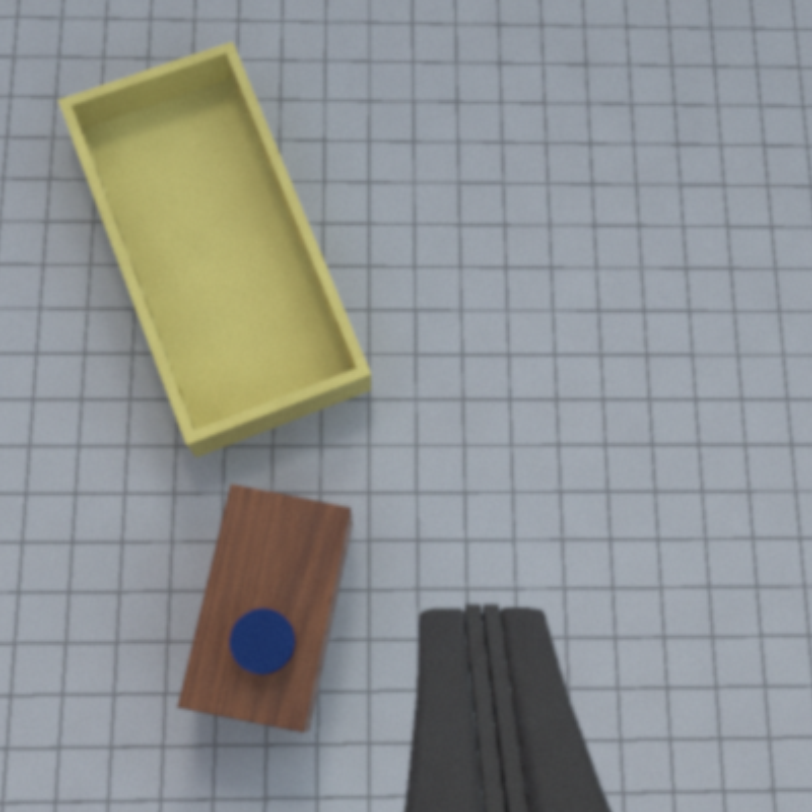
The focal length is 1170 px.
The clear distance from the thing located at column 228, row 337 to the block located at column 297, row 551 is 1.9 centimeters.
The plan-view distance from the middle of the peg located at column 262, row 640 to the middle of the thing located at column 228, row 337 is 12.9 centimeters.
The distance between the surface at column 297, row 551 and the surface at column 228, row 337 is 8.2 centimeters.
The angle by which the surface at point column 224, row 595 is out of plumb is 90 deg.
